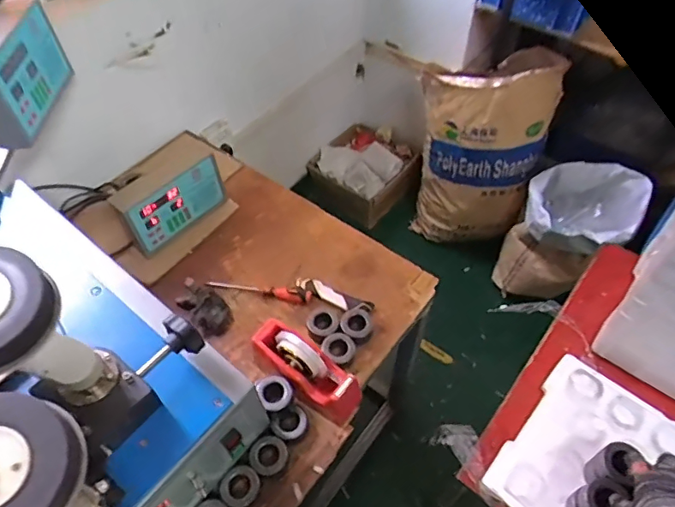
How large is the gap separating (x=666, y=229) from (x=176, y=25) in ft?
3.574

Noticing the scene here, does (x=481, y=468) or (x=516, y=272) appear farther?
(x=516, y=272)

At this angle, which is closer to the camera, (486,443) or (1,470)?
(1,470)

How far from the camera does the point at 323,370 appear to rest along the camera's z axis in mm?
845

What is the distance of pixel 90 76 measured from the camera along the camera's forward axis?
1122 millimetres

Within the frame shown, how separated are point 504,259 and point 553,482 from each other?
1.024 metres

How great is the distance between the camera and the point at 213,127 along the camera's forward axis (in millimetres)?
1378

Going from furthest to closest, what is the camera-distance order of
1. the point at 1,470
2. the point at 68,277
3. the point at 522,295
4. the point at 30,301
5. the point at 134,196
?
the point at 522,295 → the point at 134,196 → the point at 68,277 → the point at 30,301 → the point at 1,470

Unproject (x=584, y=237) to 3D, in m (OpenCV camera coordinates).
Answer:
(0.717, -0.046, 1.484)

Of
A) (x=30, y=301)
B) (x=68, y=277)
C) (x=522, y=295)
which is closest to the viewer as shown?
(x=30, y=301)

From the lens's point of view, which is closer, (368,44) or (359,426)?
(359,426)

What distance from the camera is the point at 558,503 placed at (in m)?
0.757

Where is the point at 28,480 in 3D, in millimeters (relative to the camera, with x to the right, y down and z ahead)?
(-269, 197, 446)

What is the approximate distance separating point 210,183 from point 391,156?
88.8 centimetres

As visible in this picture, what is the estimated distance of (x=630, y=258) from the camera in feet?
3.303

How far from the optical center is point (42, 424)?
47.1cm

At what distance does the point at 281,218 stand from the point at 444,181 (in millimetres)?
709

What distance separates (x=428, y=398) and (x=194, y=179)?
0.929 m

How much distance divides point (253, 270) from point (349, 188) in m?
0.831

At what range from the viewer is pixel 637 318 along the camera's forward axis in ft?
2.645

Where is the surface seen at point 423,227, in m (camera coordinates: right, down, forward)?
(0.313, -0.095, 1.859)

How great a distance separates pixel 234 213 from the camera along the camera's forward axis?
1.160 meters

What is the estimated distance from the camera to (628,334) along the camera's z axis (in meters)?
0.842
